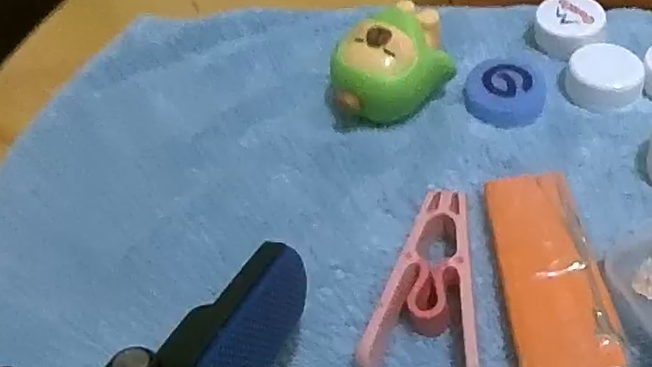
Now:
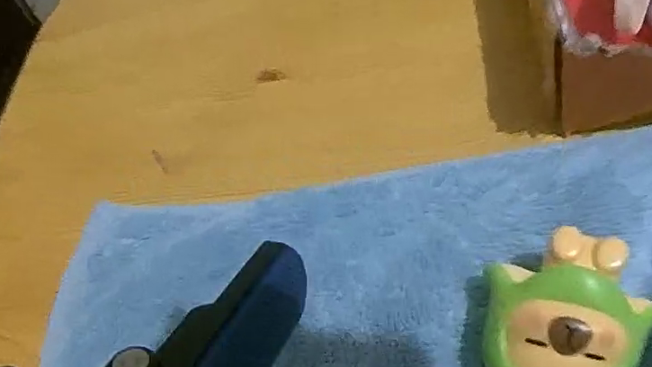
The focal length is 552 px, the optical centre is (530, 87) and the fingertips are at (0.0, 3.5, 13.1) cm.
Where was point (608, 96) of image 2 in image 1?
out of view
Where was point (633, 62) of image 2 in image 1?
out of view
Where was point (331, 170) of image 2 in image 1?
[296, 3]
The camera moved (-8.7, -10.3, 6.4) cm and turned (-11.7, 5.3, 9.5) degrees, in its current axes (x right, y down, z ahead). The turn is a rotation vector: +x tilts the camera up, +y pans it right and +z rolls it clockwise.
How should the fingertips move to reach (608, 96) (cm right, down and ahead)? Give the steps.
Same point in image 1: out of view, so can't triangulate
Depth: about 17.3 cm
Right of the camera = (x - centre x) * depth / focal length = (608 - 530) * 17.3 / 552 = 2.4 cm
Down from the camera = (y - centre y) * depth / focal length = (96 - 87) * 17.3 / 552 = 0.3 cm
Offset = (right, down, depth) - fingertips = (2.4, 0.3, 17.3) - (0.0, 3.5, 13.1) = (2.4, -3.2, 4.2) cm
Is that point where the fingertips would close? no
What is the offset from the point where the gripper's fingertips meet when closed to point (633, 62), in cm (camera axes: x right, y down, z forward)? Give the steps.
Same point in image 1: out of view, so can't triangulate
Depth: about 15.9 cm
Right of the camera = (x - centre x) * depth / focal length = (633 - 530) * 15.9 / 552 = 3.0 cm
Down from the camera = (y - centre y) * depth / focal length = (62 - 87) * 15.9 / 552 = -0.7 cm
Offset = (right, down, depth) - fingertips = (3.0, -0.7, 15.9) - (0.0, 3.5, 13.1) = (3.0, -4.2, 2.8) cm
Is that point where the fingertips would close? no
